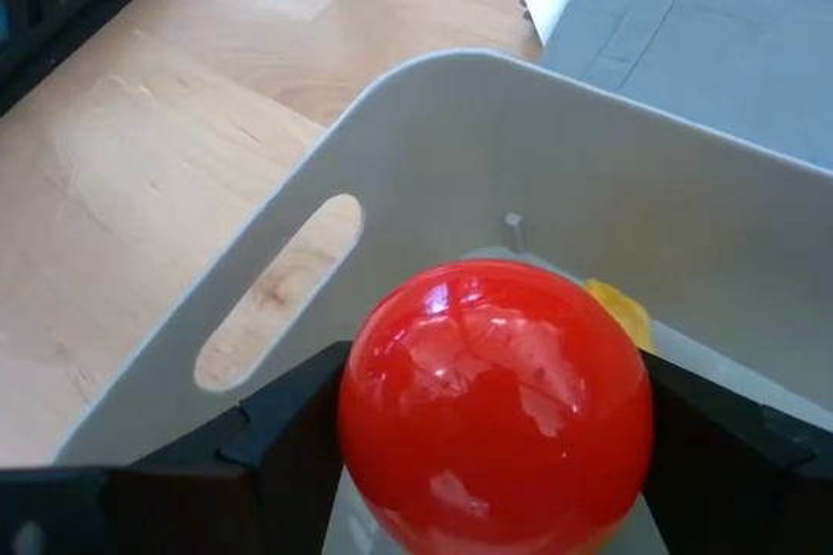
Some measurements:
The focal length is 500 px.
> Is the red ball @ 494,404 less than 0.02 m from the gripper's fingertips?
no
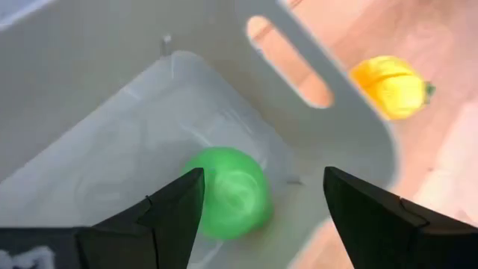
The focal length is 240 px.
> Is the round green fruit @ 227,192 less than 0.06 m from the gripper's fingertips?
yes
